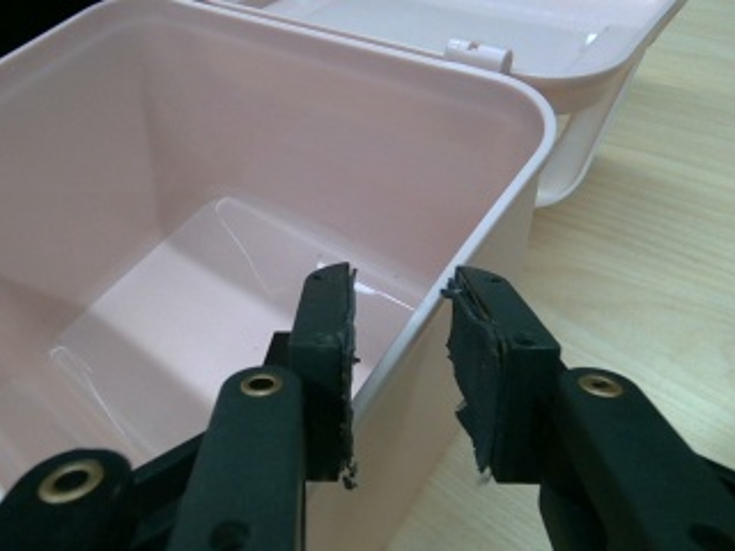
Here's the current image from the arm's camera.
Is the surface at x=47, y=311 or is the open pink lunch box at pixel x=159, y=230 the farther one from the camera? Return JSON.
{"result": "open pink lunch box at pixel x=159, y=230"}
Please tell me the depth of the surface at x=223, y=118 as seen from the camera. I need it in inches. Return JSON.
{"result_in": 10.3}
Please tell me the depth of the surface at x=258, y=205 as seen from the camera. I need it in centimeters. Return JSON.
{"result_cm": 30.4}
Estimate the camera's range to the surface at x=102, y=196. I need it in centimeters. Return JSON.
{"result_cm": 25.8}
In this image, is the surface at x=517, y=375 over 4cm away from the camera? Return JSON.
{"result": true}
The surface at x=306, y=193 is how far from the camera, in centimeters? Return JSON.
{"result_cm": 27.0}
